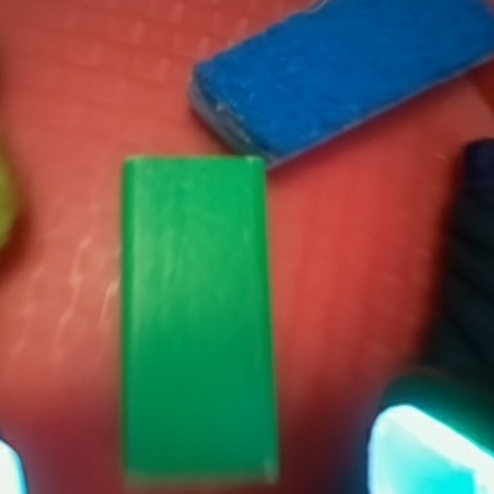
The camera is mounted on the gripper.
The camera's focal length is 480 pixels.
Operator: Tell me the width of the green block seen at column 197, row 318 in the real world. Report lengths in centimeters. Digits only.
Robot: 2.8
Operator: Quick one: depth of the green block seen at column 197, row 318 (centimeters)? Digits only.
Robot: 9.1
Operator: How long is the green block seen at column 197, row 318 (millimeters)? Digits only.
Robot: 62
